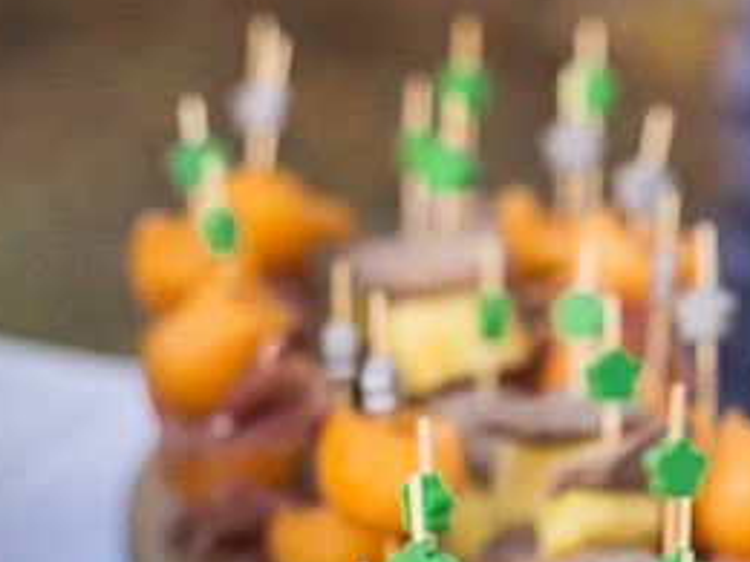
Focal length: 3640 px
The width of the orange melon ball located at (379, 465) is 2.6 cm.
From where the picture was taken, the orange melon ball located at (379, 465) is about 78.0 cm away.
